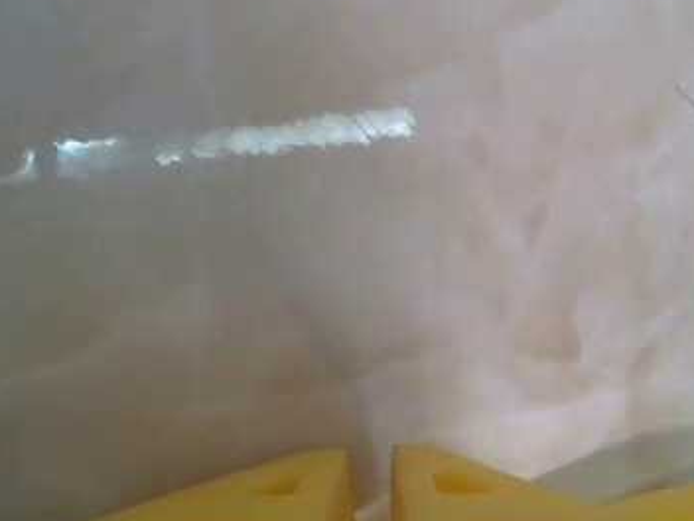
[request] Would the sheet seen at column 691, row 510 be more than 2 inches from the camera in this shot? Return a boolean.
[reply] true
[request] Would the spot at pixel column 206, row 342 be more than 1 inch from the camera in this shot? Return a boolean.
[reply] true
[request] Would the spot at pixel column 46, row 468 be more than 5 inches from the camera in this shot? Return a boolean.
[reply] false
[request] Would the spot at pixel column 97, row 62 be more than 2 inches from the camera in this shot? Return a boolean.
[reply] true
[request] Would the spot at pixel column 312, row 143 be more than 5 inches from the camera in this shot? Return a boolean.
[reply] false
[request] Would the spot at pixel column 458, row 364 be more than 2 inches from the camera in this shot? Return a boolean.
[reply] true
